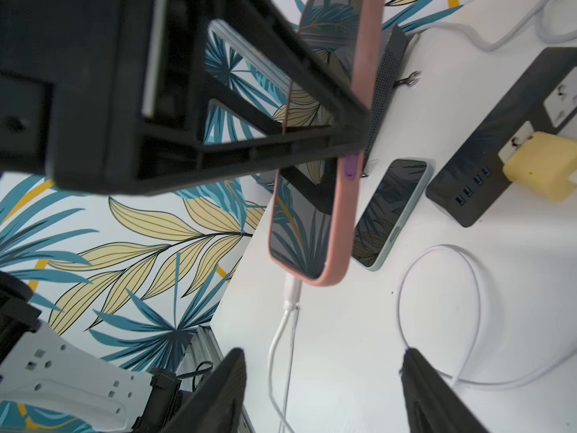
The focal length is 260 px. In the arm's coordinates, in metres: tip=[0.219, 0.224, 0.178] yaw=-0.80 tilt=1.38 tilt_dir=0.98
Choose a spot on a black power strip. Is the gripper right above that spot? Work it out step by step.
Black power strip: at (518, 134)
Where the gripper would land: (504, 430)
Error right in the image ≈ 0.111 m
Error up in the image ≈ 0.167 m
Image right, in the arm's axes = (cos(yaw), sin(yaw)) = (cos(-0.80), sin(-0.80)) = (0.697, -0.717)
Image up, in the arm's axes = (-sin(yaw), cos(yaw)) = (0.717, 0.697)
Move = error right × image right + error up × image up = 0.111 × (0.697, -0.717) + 0.167 × (0.717, 0.697) = (0.197, 0.037) m
Target = tip + move = (0.219, 0.224) + (0.197, 0.037) = (0.416, 0.261) m
Length of the move = √(0.197² + 0.037²) = 0.200 m
Lined up (within 0.02 m)? 0.200 ≥ 0.02, so no
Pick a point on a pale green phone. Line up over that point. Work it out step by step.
Pale green phone: at (390, 214)
Where the gripper would land: (504, 430)
Error right in the image ≈ -0.035 m
Error up in the image ≈ 0.210 m
Image right, in the arm's axes = (cos(yaw), sin(yaw)) = (cos(-0.80), sin(-0.80)) = (0.697, -0.717)
Image up, in the arm's axes = (-sin(yaw), cos(yaw)) = (0.717, 0.697)
Move = error right × image right + error up × image up = -0.035 × (0.697, -0.717) + 0.210 × (0.717, 0.697) = (0.126, 0.171) m
Target = tip + move = (0.219, 0.224) + (0.126, 0.171) = (0.345, 0.395) m
Length of the move = √(0.126² + 0.171²) = 0.212 m
Lined up before the move (within 0.02 m)? 0.212 ≥ 0.02, so no
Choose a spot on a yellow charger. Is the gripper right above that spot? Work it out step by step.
Yellow charger: at (550, 169)
Where the gripper would land: (504, 430)
Error right in the image ≈ 0.110 m
Error up in the image ≈ 0.132 m
Image right, in the arm's axes = (cos(yaw), sin(yaw)) = (cos(-0.80), sin(-0.80)) = (0.697, -0.717)
Image up, in the arm's axes = (-sin(yaw), cos(yaw)) = (0.717, 0.697)
Move = error right × image right + error up × image up = 0.110 × (0.697, -0.717) + 0.132 × (0.717, 0.697) = (0.171, 0.013) m
Target = tip + move = (0.219, 0.224) + (0.171, 0.013) = (0.390, 0.237) m
Length of the move = √(0.171² + 0.013²) = 0.171 m
Lined up (within 0.02 m)? 0.171 ≥ 0.02, so no
